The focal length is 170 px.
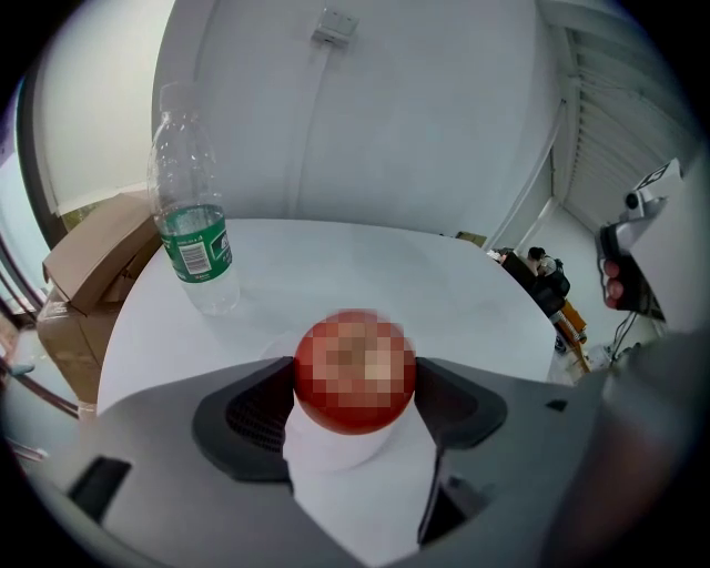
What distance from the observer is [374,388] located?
0.069 meters

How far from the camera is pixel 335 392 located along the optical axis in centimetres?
6.9

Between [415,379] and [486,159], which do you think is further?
[486,159]

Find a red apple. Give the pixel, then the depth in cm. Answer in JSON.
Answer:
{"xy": [355, 372], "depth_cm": 7.3}

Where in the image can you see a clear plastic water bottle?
(194, 222)

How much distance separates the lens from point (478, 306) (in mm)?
338

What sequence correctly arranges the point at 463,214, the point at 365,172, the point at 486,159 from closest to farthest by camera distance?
the point at 365,172
the point at 486,159
the point at 463,214

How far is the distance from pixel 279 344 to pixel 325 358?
0.127 m

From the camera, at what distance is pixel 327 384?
0.071 m

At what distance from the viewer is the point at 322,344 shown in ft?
0.271

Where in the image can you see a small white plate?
(332,448)

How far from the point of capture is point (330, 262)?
1.003 ft

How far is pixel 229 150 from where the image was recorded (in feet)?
0.864

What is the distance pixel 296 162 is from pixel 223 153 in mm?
179

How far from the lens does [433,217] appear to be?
0.757 meters

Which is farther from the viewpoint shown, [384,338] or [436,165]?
[436,165]

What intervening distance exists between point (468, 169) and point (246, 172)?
2.931 ft

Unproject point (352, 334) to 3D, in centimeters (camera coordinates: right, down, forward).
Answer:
(-0.2, 2.7, 8.5)

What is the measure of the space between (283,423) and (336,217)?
21.71 inches

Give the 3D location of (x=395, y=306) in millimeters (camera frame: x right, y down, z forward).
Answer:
(67, 40, 270)
